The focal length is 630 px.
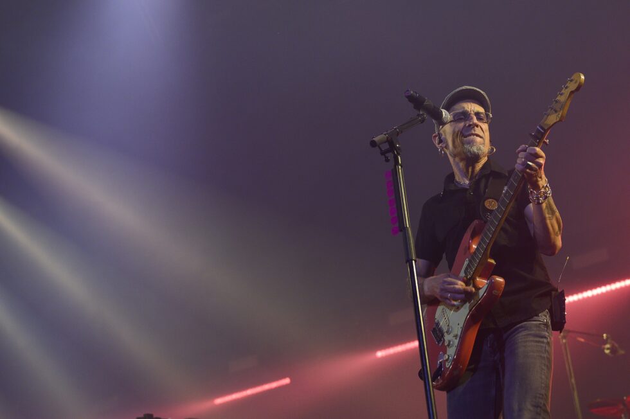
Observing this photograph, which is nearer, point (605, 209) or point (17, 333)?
point (605, 209)

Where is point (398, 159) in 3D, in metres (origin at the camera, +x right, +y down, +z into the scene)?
(0.32, -0.19, 2.42)

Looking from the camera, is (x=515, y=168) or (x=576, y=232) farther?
(x=576, y=232)

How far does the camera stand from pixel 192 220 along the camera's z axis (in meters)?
7.83

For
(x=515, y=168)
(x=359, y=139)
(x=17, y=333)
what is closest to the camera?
(x=515, y=168)

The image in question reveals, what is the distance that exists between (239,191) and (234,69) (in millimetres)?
2098

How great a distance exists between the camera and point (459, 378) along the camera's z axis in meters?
2.36

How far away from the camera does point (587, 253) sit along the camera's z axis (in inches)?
342

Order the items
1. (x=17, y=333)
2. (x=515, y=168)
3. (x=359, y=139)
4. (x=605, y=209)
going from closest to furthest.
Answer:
(x=515, y=168) < (x=359, y=139) < (x=605, y=209) < (x=17, y=333)

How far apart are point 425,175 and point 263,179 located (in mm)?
1873

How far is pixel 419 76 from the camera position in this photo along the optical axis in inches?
229

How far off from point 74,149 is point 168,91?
1.41m

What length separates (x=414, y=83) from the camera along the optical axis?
5891mm

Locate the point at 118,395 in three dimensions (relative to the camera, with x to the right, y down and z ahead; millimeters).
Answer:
(-3511, 3327, 11258)

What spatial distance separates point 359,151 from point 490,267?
442 cm

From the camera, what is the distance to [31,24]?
5020mm

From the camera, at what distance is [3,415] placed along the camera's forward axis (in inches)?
417

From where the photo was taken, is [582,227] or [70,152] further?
[582,227]

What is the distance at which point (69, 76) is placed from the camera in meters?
5.56

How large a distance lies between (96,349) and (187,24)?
679cm

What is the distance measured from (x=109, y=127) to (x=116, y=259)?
2.80m

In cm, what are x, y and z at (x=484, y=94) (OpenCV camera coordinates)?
(82, -55, 304)

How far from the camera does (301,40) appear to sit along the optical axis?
208 inches
